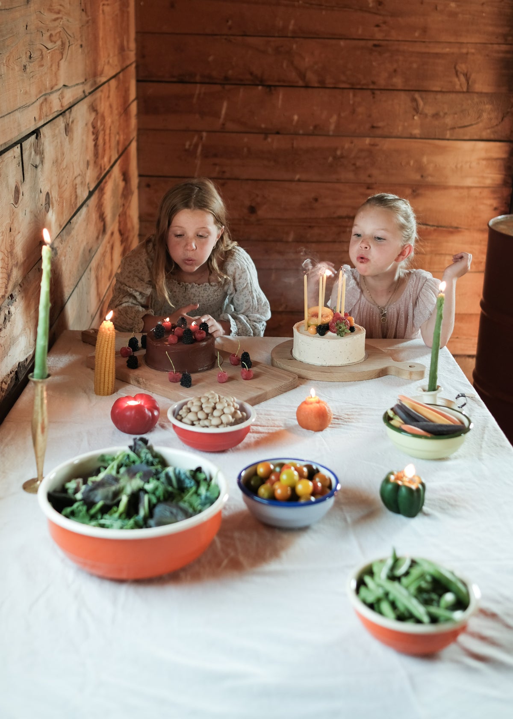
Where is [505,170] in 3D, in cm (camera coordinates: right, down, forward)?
(121, -91, 331)

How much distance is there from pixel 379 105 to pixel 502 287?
47.2 inches

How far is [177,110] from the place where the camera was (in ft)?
10.4

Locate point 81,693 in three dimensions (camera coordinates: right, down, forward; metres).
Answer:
(-0.18, 0.34, 0.70)

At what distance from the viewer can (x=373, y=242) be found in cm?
205

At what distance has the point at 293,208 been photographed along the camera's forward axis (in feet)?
10.9

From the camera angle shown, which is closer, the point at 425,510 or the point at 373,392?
the point at 425,510

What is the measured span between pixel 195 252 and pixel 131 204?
1221 millimetres

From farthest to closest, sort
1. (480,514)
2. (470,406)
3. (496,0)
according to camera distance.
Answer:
(496,0) > (470,406) > (480,514)

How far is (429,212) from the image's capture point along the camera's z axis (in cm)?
335

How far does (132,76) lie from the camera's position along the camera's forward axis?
3.04 meters

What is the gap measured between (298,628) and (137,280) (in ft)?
4.99

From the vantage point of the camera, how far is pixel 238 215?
3.33 meters

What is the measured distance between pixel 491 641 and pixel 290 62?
2840 millimetres

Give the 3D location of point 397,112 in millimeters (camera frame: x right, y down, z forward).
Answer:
(655, -1143, 3174)

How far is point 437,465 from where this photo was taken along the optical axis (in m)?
1.20

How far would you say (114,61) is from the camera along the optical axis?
256cm

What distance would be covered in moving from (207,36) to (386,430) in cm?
240

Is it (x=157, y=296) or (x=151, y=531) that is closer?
(x=151, y=531)

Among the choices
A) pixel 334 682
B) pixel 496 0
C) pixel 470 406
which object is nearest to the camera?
pixel 334 682

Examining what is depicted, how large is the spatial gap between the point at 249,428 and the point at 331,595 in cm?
42

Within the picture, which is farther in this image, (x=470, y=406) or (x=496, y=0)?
(x=496, y=0)

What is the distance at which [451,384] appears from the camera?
158cm
